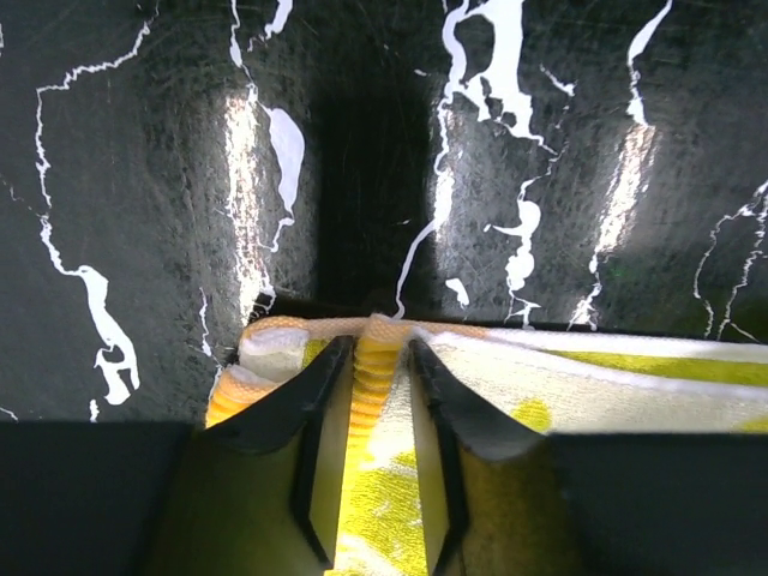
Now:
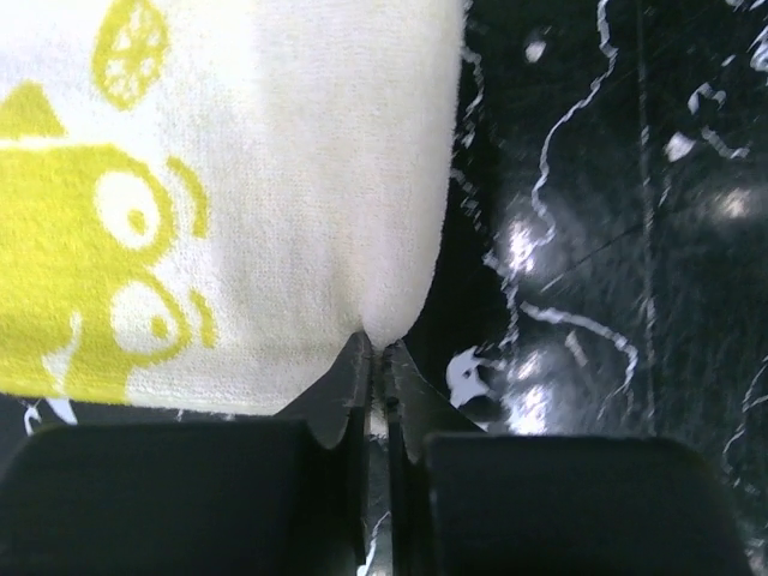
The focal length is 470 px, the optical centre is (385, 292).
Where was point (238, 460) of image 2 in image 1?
on the gripper
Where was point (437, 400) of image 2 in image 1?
on the gripper
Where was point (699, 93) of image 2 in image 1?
out of view
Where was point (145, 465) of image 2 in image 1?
on the gripper
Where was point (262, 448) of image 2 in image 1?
on the gripper
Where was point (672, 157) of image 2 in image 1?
out of view
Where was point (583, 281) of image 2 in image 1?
out of view
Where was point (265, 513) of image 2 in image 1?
on the gripper
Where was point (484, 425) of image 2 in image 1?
on the gripper
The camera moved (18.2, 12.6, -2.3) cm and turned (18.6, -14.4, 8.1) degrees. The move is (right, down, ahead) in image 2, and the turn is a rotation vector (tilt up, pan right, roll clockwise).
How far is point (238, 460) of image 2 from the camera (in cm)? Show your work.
In image 1: it moves with the camera, so can't triangulate
Estimated depth ≈ 3.9 cm
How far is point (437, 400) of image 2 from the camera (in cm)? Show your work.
In image 1: it moves with the camera, so can't triangulate
Estimated depth ≈ 9.4 cm
